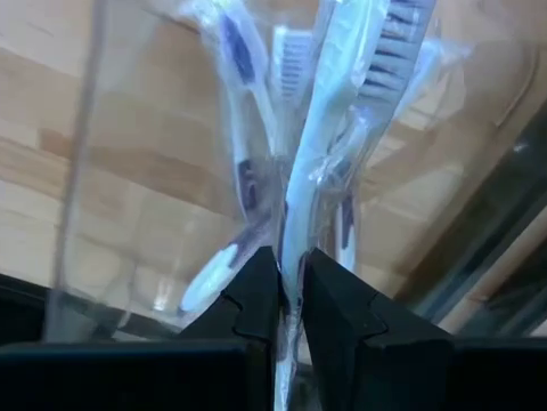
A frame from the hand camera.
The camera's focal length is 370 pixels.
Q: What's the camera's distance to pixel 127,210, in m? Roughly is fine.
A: Around 0.20 meters
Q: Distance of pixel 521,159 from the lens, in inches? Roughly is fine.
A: Around 7 inches
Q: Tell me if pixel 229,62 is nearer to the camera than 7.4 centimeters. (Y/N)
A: N
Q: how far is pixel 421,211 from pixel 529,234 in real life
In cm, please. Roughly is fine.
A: Around 6 centimeters
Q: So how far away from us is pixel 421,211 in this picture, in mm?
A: Around 201 millimeters
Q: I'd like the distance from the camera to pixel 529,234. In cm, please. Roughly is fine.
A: Around 21 centimeters
